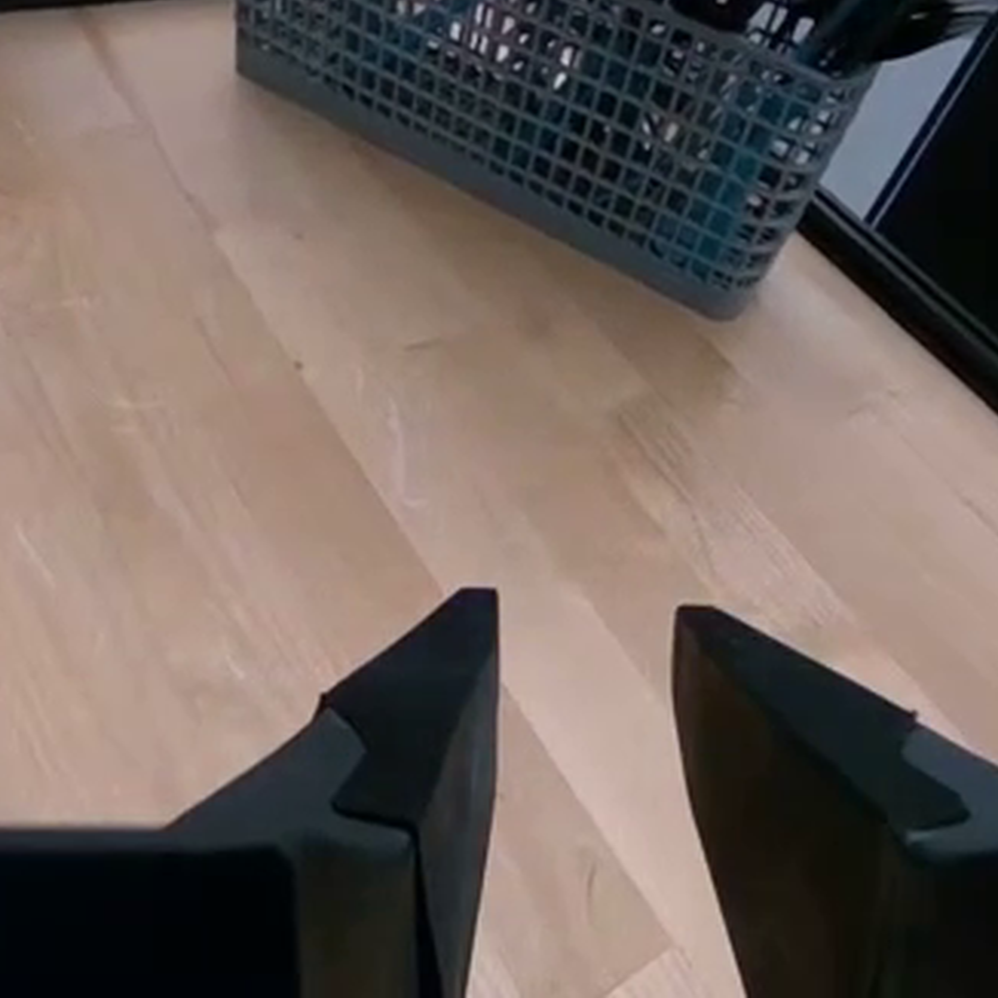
**Question:** In the gripper's frame, what's the up/down move from the current aim to the basket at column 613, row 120? Measure in mm.
**Answer:** up: 39

**Question:** Which way, and how far, should the hand shift sideways to be centered on the basket? Measure in mm.
**Answer:** right: 39

**Question:** Measured only along the gripper's pointing direction, how far away from the fingertips is the basket? Measure in mm. Just the number.
**Answer:** 375

